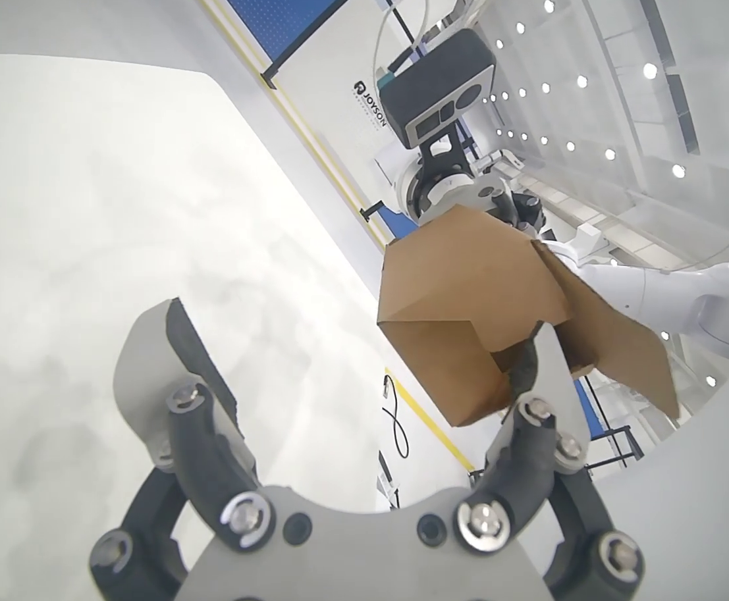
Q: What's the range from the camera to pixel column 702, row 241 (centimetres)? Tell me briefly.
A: Maybe 380 cm.
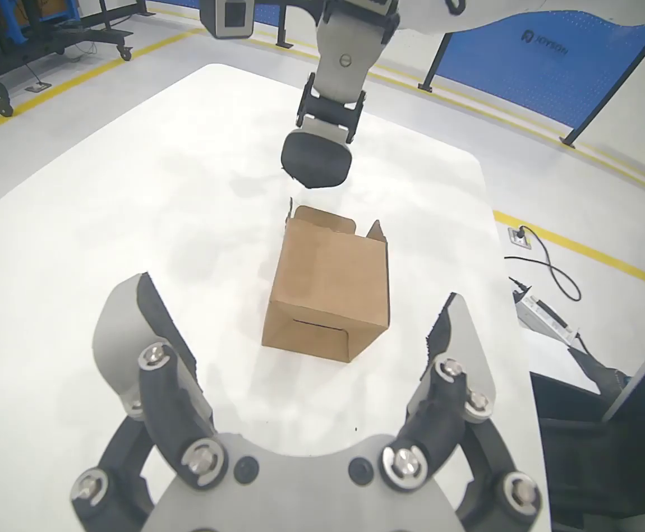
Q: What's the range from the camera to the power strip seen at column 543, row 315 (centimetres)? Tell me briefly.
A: Maybe 108 cm.
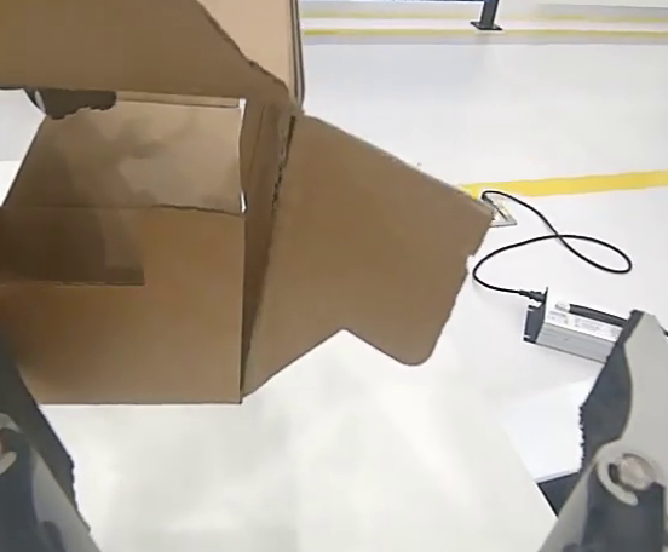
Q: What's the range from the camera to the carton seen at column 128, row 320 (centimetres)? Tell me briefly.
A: Maybe 12 cm.
